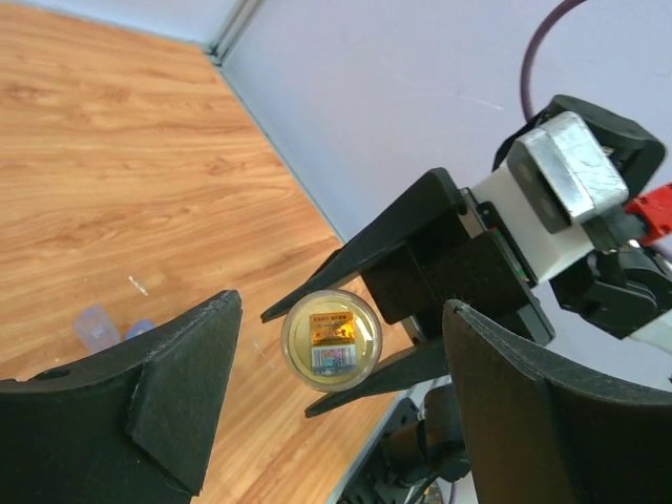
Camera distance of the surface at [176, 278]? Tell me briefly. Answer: The depth at the surface at [176, 278] is 452 millimetres.
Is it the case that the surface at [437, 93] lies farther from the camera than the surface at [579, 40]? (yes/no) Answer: Yes.
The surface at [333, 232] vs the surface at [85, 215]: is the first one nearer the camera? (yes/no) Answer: No.
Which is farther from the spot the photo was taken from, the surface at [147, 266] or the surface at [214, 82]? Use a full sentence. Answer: Seen from the camera, of the surface at [147, 266] and the surface at [214, 82] the further one is the surface at [214, 82].
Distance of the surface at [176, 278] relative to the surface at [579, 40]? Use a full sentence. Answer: The 3D distance between the surface at [579, 40] and the surface at [176, 278] comes to 623 millimetres.
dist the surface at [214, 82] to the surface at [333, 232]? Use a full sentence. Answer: The distance of the surface at [214, 82] from the surface at [333, 232] is about 347 millimetres.
